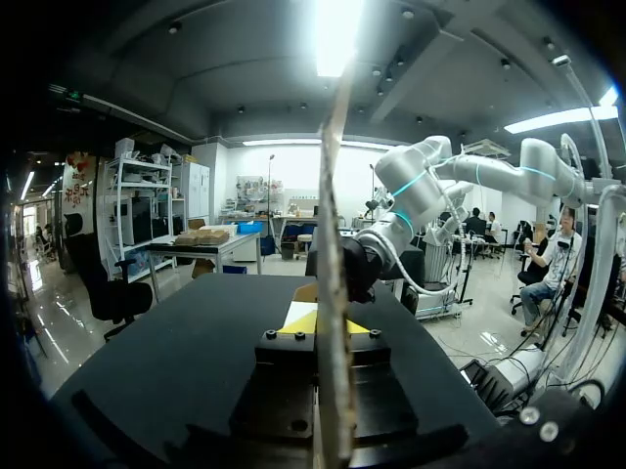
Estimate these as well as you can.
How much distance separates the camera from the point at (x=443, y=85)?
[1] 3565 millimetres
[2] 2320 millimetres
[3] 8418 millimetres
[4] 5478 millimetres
2
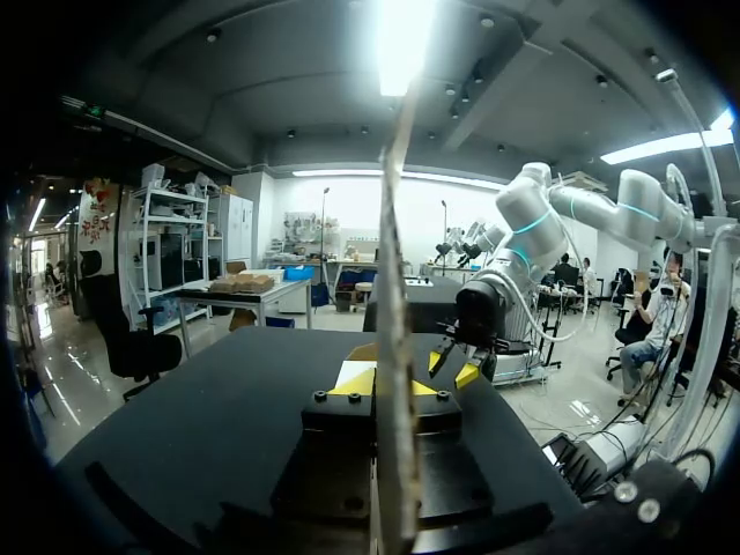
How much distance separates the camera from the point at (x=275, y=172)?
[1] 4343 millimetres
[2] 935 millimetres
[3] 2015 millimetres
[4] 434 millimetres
1
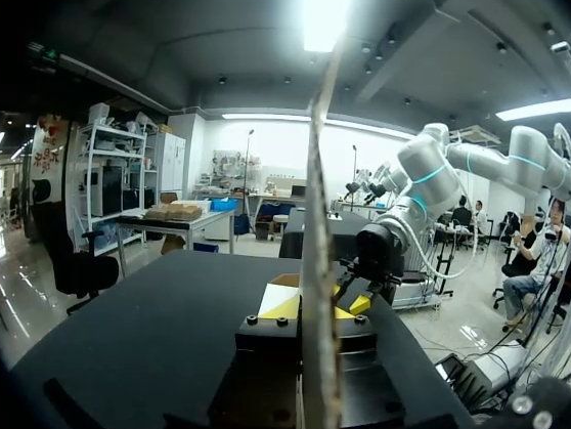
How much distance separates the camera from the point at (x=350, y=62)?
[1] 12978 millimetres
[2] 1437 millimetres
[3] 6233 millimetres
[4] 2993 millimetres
4
